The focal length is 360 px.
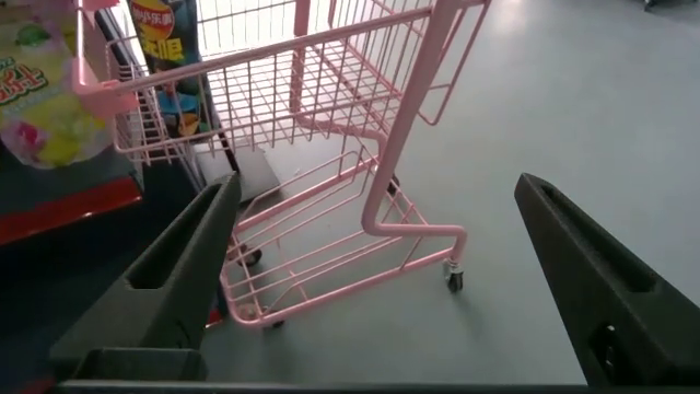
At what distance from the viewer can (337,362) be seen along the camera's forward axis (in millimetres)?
895

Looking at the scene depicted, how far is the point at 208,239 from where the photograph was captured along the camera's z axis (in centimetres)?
9.5

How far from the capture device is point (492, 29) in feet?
6.492

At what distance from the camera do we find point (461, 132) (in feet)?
4.720

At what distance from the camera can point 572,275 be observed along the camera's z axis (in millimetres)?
90

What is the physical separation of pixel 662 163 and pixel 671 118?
0.323m

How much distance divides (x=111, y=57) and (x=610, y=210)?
4.701 ft

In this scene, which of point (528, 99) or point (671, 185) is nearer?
point (671, 185)

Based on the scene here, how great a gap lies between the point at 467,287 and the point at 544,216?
1001 millimetres

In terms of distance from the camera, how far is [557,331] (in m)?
0.951

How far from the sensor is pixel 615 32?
1972 millimetres

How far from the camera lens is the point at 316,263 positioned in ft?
3.434

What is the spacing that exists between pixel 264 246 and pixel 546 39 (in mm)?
1841

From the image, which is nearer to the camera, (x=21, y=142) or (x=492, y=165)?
(x=21, y=142)

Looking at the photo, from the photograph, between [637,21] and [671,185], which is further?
[637,21]

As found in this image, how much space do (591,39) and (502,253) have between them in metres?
1.540

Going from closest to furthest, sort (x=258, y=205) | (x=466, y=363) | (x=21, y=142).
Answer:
(x=21, y=142)
(x=466, y=363)
(x=258, y=205)

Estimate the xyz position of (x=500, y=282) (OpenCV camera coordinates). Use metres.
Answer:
(0.437, 0.246, 1.038)

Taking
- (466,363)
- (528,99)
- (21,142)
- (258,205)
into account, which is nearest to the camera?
(21,142)

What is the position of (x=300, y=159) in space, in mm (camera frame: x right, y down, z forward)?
(-183, -144, 1365)

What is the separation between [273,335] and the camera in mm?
928

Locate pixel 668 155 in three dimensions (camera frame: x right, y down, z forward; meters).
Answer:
(1.223, -0.160, 1.376)

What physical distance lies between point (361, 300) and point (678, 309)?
3.167 feet
